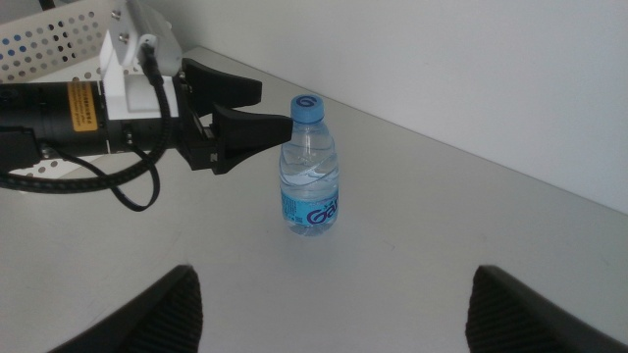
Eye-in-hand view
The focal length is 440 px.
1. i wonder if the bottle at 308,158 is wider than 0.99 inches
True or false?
true
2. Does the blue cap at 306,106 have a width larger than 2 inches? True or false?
false
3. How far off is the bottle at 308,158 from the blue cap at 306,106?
2.0 inches
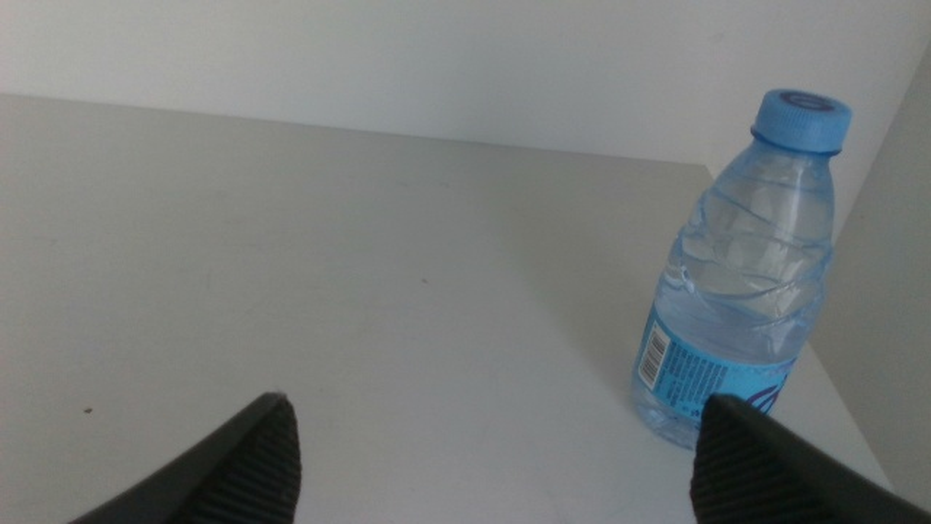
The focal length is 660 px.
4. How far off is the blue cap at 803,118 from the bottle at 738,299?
2.9 inches
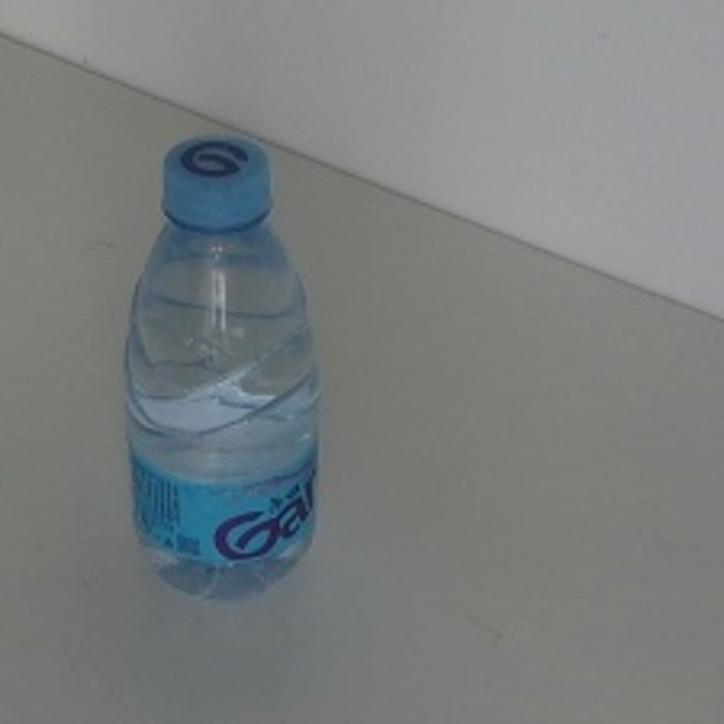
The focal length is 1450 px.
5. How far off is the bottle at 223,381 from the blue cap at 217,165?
2.5 inches
